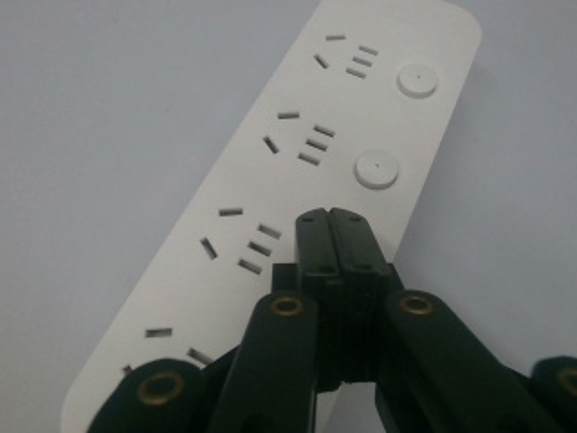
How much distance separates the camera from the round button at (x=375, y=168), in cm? Roughly 13.0 cm.
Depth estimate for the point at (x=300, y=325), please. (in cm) 6.5 cm, roughly.
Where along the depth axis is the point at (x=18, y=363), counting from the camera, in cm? About 13.6 cm.
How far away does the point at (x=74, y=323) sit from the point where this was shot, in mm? Roughly 142 mm from the viewpoint.
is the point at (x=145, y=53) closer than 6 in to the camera No
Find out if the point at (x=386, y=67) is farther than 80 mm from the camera Yes
